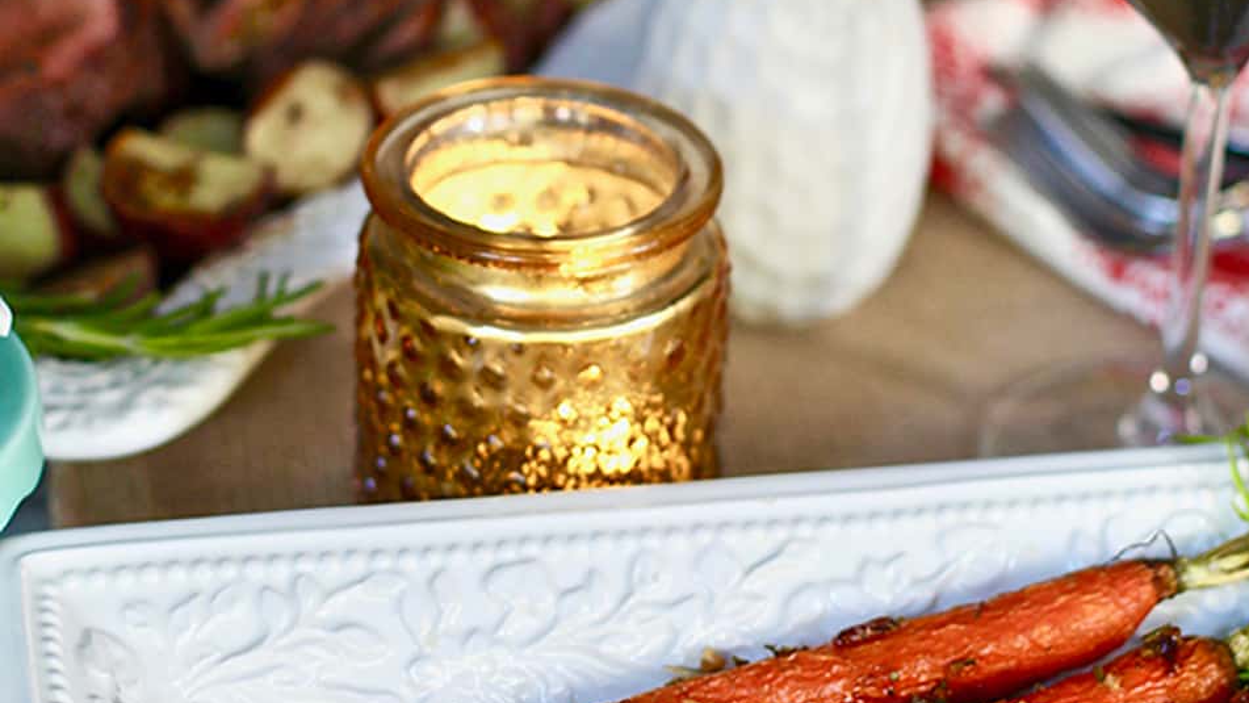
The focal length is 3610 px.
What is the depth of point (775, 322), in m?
0.819
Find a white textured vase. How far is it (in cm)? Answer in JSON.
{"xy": [795, 42], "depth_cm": 78.5}
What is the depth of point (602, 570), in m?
0.673
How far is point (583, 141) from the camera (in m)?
0.711
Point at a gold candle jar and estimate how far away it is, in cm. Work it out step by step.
Pixel: (537, 294)
Endpoints: (498, 492), (581, 86)
Apparent span = √((581 - 498)² + (492 - 86)²) = 414 px
Real span ≈ 7.9 cm
Distance = focal length × real span / apparent span = 3610 × 7.9 / 414 = 68.9 cm
